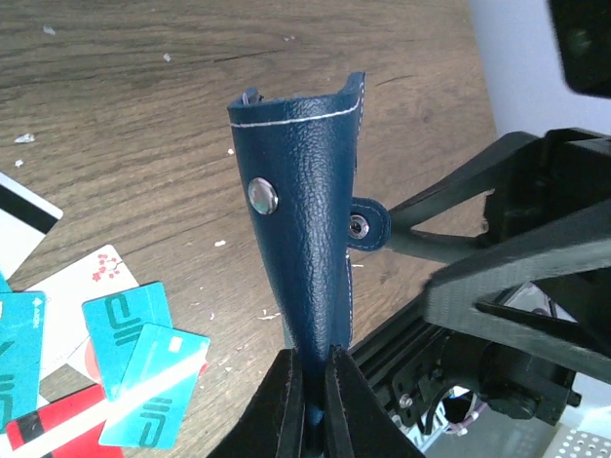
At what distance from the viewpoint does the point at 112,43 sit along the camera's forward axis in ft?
0.91

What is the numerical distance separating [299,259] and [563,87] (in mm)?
628

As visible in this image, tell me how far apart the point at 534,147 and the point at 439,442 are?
441 millimetres

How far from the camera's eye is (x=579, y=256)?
104mm

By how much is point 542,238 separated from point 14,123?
0.29 m

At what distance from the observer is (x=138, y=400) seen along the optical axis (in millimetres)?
278

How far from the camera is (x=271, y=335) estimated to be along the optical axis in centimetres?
34.3

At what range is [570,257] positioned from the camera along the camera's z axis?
0.342ft

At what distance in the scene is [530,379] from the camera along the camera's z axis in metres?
0.35

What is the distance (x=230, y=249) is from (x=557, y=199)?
23.9 centimetres

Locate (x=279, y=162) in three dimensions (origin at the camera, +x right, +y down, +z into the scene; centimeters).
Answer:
(-0.5, -1.2, 7.0)

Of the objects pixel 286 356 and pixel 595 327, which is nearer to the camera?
pixel 286 356

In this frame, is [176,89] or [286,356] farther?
[176,89]

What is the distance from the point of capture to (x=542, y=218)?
170 millimetres

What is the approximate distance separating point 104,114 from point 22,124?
4.9 cm

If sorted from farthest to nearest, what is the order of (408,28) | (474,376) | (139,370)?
1. (408,28)
2. (474,376)
3. (139,370)

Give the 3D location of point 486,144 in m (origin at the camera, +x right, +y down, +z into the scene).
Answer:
(0.269, -0.125, 0.560)

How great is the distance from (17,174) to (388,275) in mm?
346

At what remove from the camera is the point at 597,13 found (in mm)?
127

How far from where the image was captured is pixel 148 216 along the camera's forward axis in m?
0.29

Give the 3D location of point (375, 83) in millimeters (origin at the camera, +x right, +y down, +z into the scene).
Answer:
(79, -165, 430)

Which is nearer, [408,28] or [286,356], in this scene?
[286,356]

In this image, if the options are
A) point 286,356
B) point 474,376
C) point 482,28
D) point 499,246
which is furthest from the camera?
point 482,28
